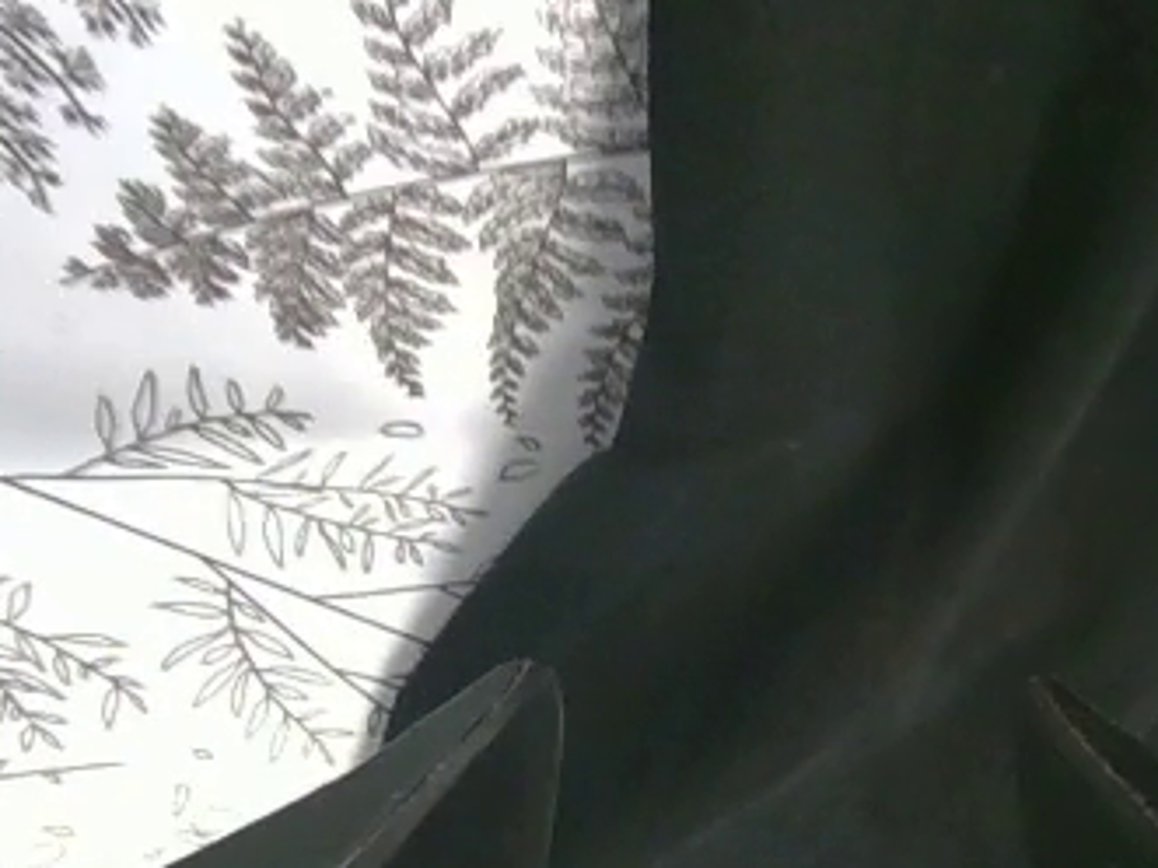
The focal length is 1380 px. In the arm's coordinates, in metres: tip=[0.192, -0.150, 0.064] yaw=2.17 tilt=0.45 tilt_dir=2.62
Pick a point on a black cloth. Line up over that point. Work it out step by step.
Black cloth: pixel (1107, 344)
Going straight down, the gripper lands at: (651, 483)
Error right in the image ≈ 0.060 m
Error up in the image ≈ 0.013 m
Image right, in the arm's axes = (cos(yaw), sin(yaw)) = (cos(2.17), sin(2.17)) = (-0.564, 0.826)
Image up, in the arm's axes = (-sin(yaw), cos(yaw)) = (-0.826, -0.564)
Move = error right × image right + error up × image up = 0.060 × (-0.564, 0.826) + 0.013 × (-0.826, -0.564) = (-0.045, 0.042) m
Target = tip + move = (0.192, -0.150) + (-0.045, 0.042) = (0.147, -0.108) m
Distance to move = √((-0.045)² + 0.042²) = 0.062 m
Lined up to begin with (within 0.02 m)? 0.062 ≥ 0.02, so no
